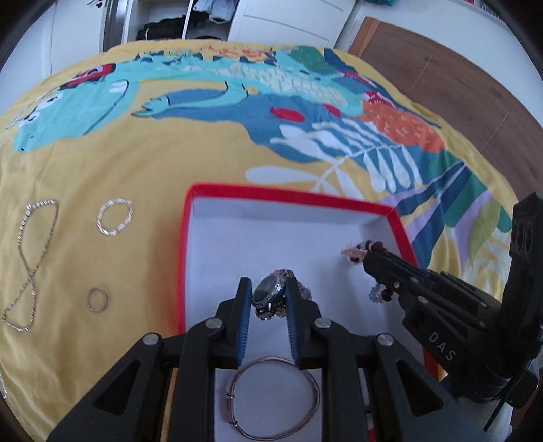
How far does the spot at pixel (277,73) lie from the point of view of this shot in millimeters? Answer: approximately 463mm
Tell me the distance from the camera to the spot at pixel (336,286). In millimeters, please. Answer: approximately 173mm
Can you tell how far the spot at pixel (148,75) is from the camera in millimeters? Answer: approximately 312mm
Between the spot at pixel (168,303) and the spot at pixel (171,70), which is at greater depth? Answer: the spot at pixel (171,70)
